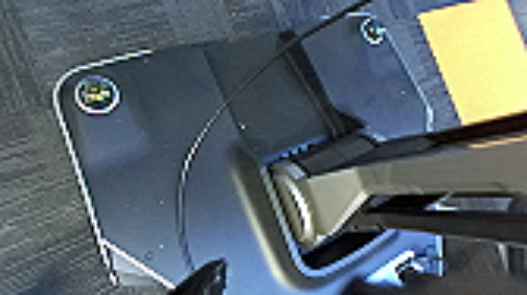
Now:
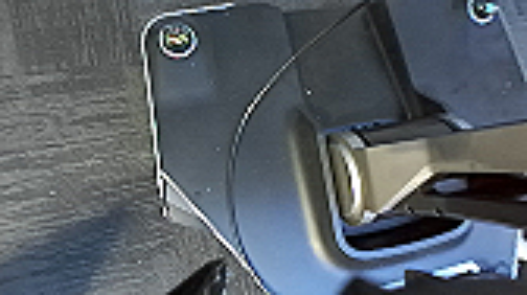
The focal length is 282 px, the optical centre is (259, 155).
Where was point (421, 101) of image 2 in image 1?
[343, 120]
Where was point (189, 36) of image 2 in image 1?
[111, 90]
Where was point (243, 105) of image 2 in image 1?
[182, 151]
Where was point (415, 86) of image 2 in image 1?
[335, 106]
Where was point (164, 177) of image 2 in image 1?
[108, 246]
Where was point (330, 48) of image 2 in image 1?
[254, 79]
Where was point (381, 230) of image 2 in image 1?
[329, 242]
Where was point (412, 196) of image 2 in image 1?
[355, 216]
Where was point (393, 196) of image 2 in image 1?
[339, 218]
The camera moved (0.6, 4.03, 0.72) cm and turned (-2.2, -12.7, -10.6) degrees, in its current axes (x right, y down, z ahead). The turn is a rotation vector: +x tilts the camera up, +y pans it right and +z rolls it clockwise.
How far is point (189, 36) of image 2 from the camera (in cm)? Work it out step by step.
Match in image 1: (111, 90)
Lens distortion: small
Corrected for the turn = (111, 90) rotated by (2.2, 12.7, 10.6) degrees = (196, 65)
Shift in y = 65 − 36 = 29 px
Pixels from centre = 65 − 155 = -90 px
Depth = (focal length × move down − pixels from centre × move ahead) ÷ shift = (282 × 4.03 − (-90) × 0.72) ÷ 29 = (1136.46 − (-64.8)) ÷ 29 = 1201.26 ÷ 29 = 41.4 cm
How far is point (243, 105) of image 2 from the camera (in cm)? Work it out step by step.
Match in image 1: (182, 151)
Lens distortion: small
Corrected for the turn = (182, 151) rotated by (2.2, 12.7, 10.6) degrees = (249, 133)
Shift in y = 133 − 105 = 28 px
Pixels from centre = 133 − 155 = -22 px
Depth = (focal length × move down − pixels from centre × move ahead) ÷ shift = (282 × 4.03 − (-22) × 0.72) ÷ 28 = (1136.46 − (-15.84)) ÷ 28 = 1152.3 ÷ 28 = 41.2 cm
